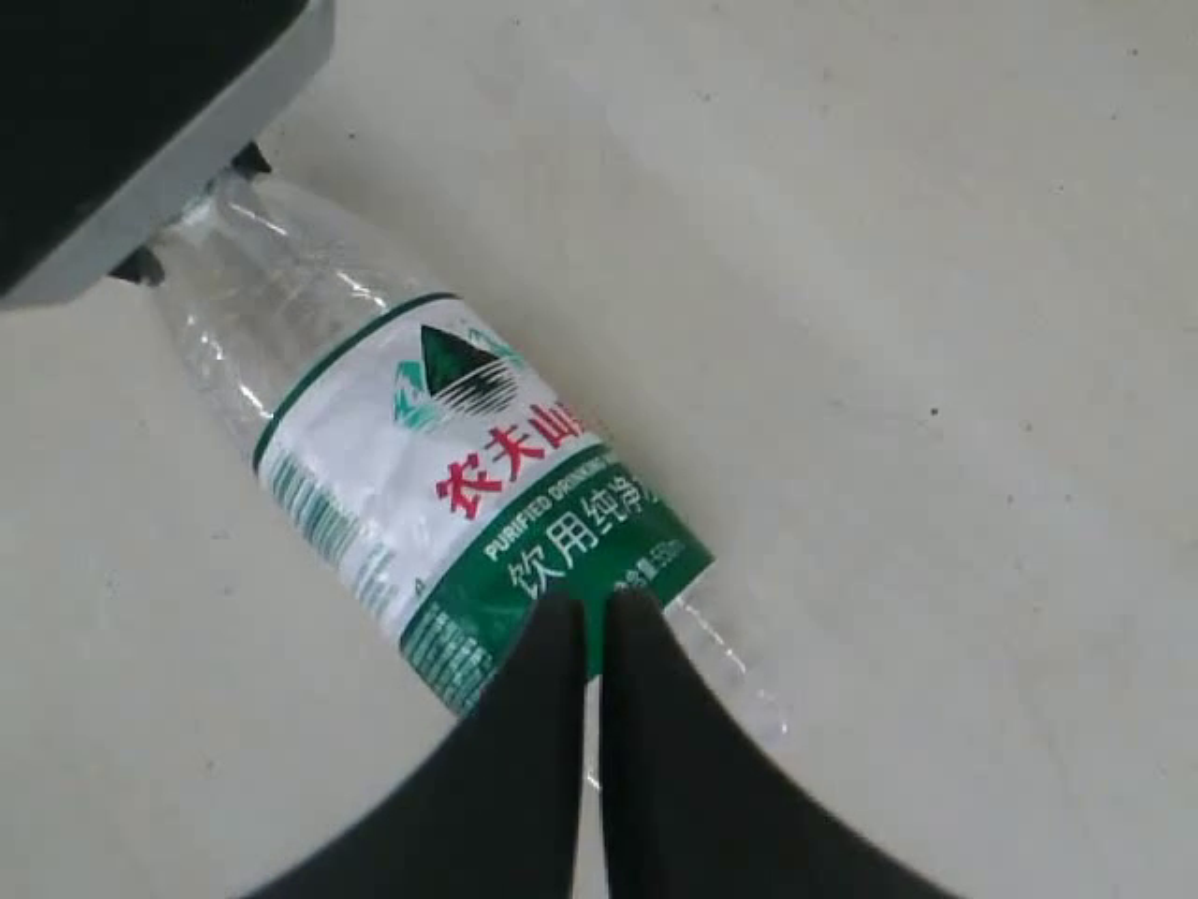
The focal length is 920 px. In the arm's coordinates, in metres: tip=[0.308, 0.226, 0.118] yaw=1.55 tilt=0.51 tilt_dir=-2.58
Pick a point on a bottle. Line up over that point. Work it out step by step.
Bottle: pixel (431, 467)
Going straight down, the gripper lands at: (699, 580)
Gap right in the picture ≈ -0.058 m
Gap up in the picture ≈ 0.024 m
Picture right, in the arm's axes = (cos(yaw), sin(yaw)) = (cos(1.55), sin(1.55)) = (0.021, 1.000)
Picture up, in the arm's axes = (-sin(yaw), cos(yaw)) = (-1.000, 0.021)
Move = gap right × picture right + gap up × picture up = -0.058 × (0.021, 1.000) + 0.024 × (-1.000, 0.021) = (-0.025, -0.057) m
Target = tip + move = (0.308, 0.226) + (-0.025, -0.057) = (0.283, 0.169) m
Length of the move = √((-0.025)² + (-0.057)²) = 0.062 m
Lined up already (within 0.02 m)? 0.062 ≥ 0.02, so no
